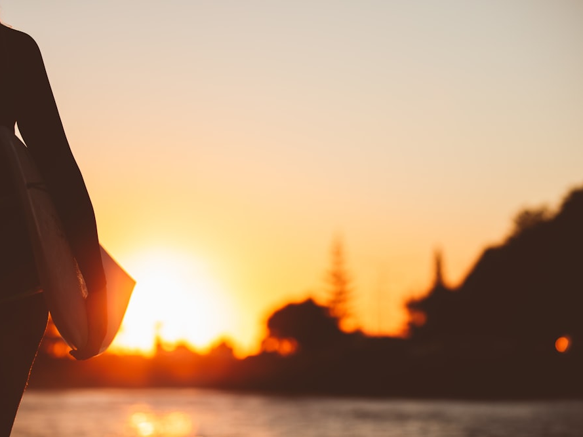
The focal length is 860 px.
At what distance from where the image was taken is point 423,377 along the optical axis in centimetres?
5592

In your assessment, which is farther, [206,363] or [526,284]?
[206,363]

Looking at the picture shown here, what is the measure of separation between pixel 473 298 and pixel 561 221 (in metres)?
18.9

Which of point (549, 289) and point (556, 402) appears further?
point (549, 289)

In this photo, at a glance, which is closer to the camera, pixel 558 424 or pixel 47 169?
pixel 47 169

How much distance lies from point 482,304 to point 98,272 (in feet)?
229

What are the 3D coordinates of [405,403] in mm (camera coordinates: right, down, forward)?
(5271, 8572, 39576)

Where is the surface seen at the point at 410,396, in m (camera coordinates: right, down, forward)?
(7.42, 11.16, 53.59)

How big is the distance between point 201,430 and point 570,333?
148 feet

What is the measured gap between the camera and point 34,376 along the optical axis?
248 feet

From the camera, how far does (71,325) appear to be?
1602mm

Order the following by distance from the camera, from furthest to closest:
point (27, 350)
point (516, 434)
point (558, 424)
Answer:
1. point (558, 424)
2. point (516, 434)
3. point (27, 350)

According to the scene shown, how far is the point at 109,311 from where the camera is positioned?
1.82m

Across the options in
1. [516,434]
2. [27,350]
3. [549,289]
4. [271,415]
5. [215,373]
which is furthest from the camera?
[215,373]

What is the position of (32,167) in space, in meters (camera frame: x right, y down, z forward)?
(-0.48, -0.09, 1.59)

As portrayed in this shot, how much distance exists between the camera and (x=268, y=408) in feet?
107

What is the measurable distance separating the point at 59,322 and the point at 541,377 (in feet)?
168

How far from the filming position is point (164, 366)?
7480 cm

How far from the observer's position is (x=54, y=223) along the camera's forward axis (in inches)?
63.5

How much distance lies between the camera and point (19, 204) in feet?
4.89

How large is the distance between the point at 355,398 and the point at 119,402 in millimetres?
16217

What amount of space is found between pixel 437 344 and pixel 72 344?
61997 mm

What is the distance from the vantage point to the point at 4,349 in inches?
59.0
